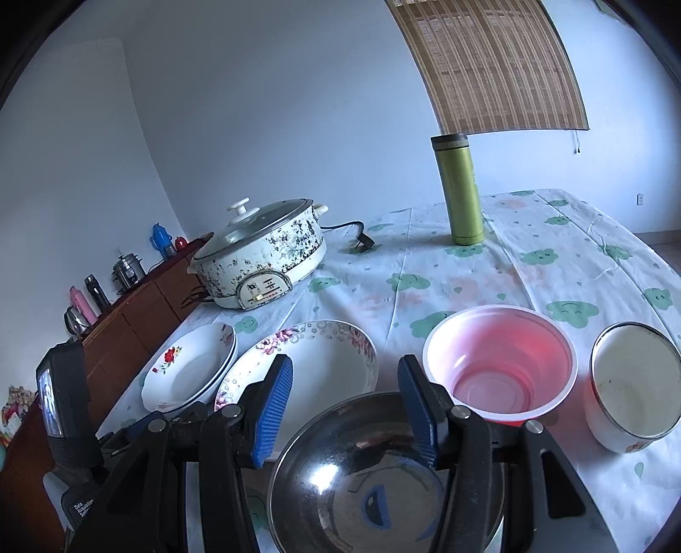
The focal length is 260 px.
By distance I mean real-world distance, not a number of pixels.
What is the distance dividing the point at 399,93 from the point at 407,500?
1839mm

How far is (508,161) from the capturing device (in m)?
1.311

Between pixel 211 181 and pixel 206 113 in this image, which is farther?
pixel 211 181

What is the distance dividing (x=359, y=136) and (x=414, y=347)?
1.667 m

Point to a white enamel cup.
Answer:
[634, 383]

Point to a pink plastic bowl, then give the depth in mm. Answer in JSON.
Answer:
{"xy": [498, 362], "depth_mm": 195}

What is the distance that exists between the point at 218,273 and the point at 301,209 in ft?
0.618

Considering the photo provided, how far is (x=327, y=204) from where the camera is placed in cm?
185.0

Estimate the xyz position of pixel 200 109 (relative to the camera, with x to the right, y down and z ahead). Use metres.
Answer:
(-1.233, -1.582, 1.589)

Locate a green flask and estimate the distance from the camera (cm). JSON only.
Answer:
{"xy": [462, 191], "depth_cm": 36.0}

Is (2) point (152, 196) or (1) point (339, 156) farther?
(2) point (152, 196)

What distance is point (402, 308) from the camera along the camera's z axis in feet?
1.046

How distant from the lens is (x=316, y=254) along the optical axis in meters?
0.490

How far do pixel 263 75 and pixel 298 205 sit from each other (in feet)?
5.747

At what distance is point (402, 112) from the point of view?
1348 mm

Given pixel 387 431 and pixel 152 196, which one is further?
pixel 152 196

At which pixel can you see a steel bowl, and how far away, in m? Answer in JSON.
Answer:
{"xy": [375, 481], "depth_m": 0.140}

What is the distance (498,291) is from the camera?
0.923 feet

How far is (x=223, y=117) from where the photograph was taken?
1605 mm

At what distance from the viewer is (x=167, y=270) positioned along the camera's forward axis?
1.795 meters

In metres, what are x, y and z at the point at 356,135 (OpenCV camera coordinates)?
(0.091, -1.051, 1.511)
